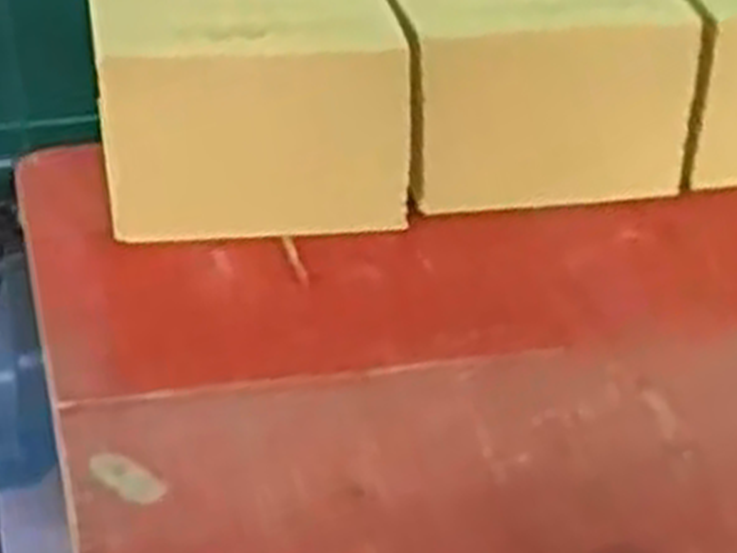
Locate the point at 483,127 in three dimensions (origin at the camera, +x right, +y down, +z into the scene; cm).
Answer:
(6.4, -8.4, 73.3)

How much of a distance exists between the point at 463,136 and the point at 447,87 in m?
0.035

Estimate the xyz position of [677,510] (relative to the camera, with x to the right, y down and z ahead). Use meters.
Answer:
(0.137, 0.105, 0.595)

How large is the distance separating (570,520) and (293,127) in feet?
0.812

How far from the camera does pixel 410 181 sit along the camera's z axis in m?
0.726

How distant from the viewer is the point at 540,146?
75.0 cm

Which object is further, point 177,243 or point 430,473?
point 177,243

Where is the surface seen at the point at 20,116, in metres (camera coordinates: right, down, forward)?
(-0.221, -0.102, 0.804)

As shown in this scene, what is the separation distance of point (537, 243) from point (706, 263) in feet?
0.318

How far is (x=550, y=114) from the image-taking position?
0.737 meters

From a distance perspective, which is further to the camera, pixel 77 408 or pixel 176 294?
pixel 176 294

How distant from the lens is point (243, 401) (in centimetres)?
61.7

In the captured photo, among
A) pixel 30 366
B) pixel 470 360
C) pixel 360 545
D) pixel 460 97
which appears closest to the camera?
pixel 360 545

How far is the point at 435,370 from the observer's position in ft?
2.128

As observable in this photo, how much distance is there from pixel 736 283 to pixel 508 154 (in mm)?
144

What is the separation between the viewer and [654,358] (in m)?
0.681

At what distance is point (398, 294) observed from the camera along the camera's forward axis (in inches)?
26.79

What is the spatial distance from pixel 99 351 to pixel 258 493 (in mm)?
115

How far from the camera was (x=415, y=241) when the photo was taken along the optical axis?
728 millimetres

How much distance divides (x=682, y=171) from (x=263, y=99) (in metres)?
0.269

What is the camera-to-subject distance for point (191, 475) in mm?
582

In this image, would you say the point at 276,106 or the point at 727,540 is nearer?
the point at 727,540

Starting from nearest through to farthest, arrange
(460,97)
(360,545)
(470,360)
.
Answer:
(360,545) < (470,360) < (460,97)
